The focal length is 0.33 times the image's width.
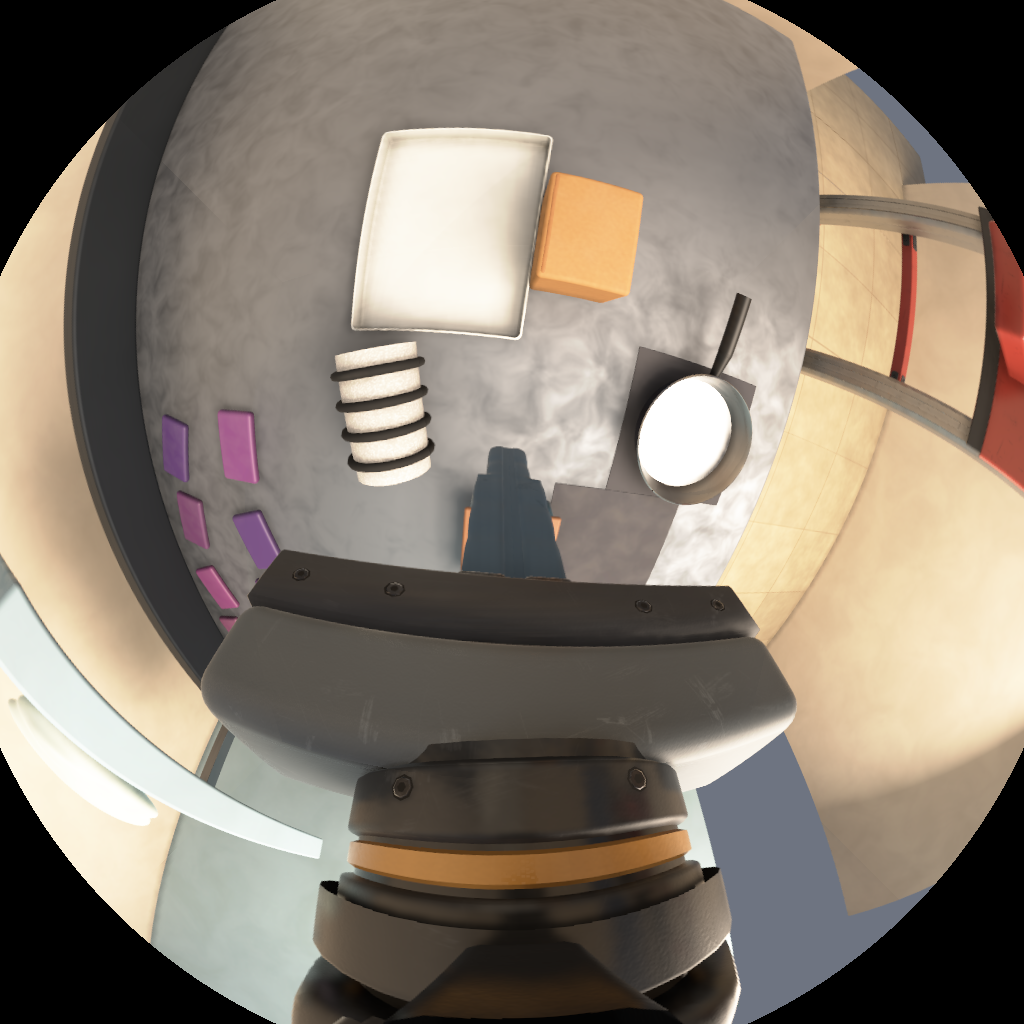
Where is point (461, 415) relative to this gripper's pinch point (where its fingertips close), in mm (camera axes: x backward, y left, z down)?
(-245, 66, -105)

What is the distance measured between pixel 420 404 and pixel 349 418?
8.7 cm

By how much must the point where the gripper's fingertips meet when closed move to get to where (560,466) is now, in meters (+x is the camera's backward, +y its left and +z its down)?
(-0.286, -0.075, -0.038)

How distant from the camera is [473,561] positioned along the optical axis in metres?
0.101

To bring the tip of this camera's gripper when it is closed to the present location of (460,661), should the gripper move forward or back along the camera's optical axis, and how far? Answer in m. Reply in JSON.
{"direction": "back", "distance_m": 0.150}

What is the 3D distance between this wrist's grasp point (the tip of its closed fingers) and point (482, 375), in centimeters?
26.9

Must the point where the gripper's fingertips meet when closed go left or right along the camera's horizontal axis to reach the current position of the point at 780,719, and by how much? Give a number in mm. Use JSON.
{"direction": "right", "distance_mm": 62}

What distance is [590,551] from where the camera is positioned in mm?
564

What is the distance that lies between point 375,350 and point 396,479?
151 mm

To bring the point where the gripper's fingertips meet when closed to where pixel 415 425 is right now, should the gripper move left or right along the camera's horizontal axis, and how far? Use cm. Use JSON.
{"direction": "left", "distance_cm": 10.6}

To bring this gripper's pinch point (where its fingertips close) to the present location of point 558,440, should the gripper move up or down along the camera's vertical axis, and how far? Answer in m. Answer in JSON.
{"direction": "up", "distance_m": 0.073}

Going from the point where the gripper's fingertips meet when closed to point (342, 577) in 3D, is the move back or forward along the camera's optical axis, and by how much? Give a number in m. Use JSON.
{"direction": "back", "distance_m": 0.135}

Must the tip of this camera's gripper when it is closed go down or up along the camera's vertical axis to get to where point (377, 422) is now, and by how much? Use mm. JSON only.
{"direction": "up", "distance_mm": 71}

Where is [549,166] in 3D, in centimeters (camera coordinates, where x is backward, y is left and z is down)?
(-27.6, -4.9, -44.9)

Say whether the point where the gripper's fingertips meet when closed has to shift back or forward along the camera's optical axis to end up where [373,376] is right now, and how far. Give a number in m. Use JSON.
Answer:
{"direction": "forward", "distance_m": 0.116}

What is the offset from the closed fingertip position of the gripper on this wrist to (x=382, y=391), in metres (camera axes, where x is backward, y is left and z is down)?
(-0.127, 0.136, -0.102)

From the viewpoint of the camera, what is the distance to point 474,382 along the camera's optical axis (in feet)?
1.409

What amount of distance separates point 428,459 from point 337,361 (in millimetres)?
168

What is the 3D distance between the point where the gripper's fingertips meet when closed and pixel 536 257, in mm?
254

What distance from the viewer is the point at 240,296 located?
1.084 feet
